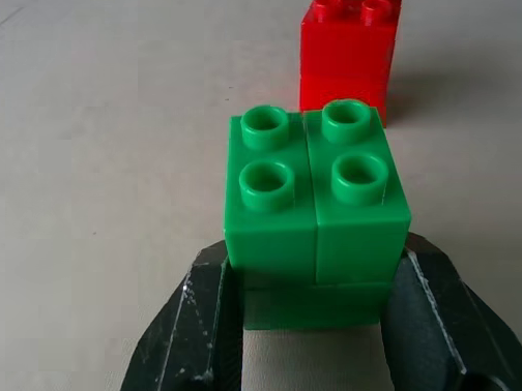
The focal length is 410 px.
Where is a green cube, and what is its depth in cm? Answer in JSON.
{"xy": [364, 214], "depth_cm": 7.0}
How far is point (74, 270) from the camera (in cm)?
11.9
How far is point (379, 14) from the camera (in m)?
0.130
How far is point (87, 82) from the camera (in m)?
0.196
